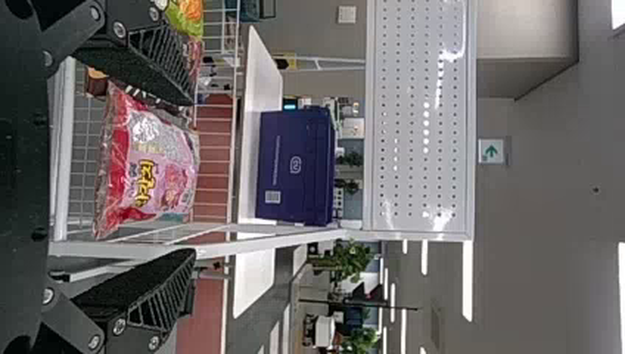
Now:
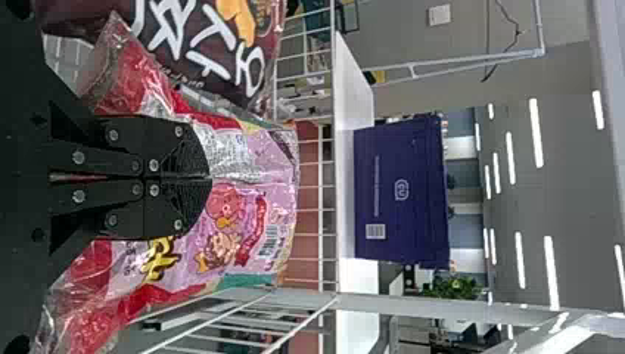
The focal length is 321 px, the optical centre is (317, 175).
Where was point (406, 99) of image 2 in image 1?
[312, 85]
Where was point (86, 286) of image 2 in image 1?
[113, 196]
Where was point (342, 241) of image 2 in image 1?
[245, 203]
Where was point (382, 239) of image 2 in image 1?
[277, 203]
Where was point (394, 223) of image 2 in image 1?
[287, 191]
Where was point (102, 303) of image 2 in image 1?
[116, 207]
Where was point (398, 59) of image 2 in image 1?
[308, 50]
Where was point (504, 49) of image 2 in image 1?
hidden
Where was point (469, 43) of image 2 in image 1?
hidden
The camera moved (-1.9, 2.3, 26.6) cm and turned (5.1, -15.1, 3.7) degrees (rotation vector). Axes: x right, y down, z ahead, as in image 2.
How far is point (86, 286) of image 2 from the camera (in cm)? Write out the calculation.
In image 1: (113, 196)
Lens distortion: small
Without the rotation = (113, 196) rotated by (-5.1, 15.1, -3.7) degrees = (218, 230)
Parallax in x = 218 - 86 = 132 px
Pixels from centre = 218 - 317 = -99 px
Depth = (focal length * move right - pixels from centre * move ahead) / parallax = (321 * (-1.9) - (-99) * 26.6) / 132 = (-609.9 - (-2633.4)) / 132 = 2023.5 / 132 = 15.3 cm
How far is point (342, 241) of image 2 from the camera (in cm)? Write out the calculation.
In image 1: (245, 203)
Lens distortion: small
Without the rotation = (245, 203) rotated by (-5.1, 15.1, -3.7) degrees = (333, 233)
Parallax in x = 333 - 342 = -9 px, too small to triangulate
Depth ~ 108.2 cm
